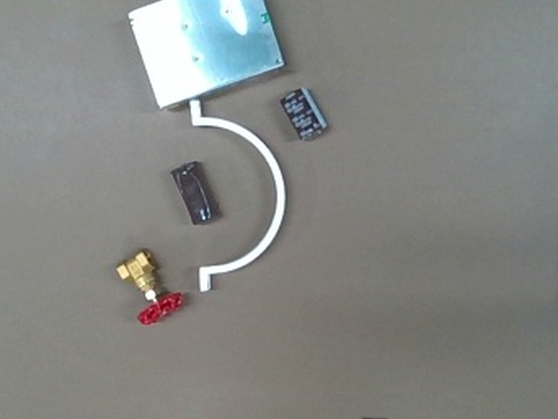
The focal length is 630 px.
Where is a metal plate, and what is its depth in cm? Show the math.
Position in the image: (204, 39)
Edge pixels: (144, 60), (269, 17)
Apparent size = sqrt((269 - 144)^2 + (60 - 17)^2) = 132 px
Physical size: about 12.9 cm
Depth = focal length * physical size / apparent size = 630 * 12.9 / 132 = 61.6 cm
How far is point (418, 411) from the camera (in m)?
0.680
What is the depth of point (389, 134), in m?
0.652
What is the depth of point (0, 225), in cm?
69.6
